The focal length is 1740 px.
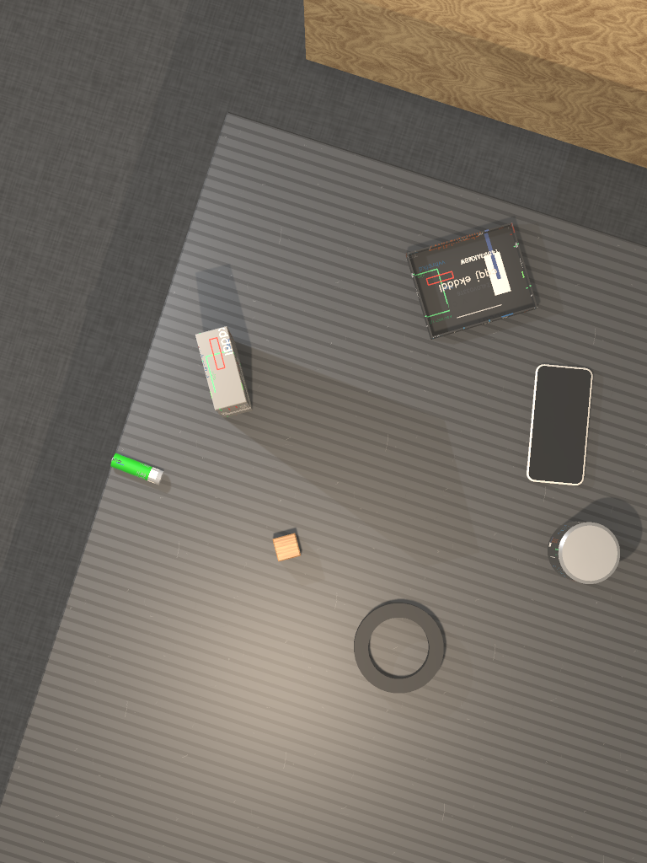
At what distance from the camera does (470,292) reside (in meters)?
2.19

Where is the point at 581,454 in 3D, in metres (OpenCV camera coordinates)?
(0.324, 0.029, 2.179)

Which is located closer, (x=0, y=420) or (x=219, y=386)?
(x=219, y=386)

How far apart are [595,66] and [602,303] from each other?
0.60 meters

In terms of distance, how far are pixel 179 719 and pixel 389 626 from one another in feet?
0.94

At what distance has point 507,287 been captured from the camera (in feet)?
7.20

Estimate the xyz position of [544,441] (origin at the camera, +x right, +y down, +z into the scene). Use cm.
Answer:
(27.7, 1.2, 218.0)

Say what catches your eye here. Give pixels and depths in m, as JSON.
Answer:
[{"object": "cube", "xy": [286, 547], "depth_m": 2.154}, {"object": "phone", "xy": [559, 425], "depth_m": 2.181}]

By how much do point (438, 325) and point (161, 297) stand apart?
1052mm

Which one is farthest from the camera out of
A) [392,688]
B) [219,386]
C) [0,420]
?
[0,420]

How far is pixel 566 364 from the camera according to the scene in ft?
7.19

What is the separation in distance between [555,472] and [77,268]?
1.26 meters

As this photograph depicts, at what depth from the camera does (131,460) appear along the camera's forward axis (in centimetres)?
217.2

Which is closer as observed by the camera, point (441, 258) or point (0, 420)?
point (441, 258)

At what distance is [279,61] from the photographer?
316.1 centimetres

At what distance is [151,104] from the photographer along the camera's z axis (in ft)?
10.36

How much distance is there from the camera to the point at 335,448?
86.14 inches

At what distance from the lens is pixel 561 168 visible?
3.15 meters
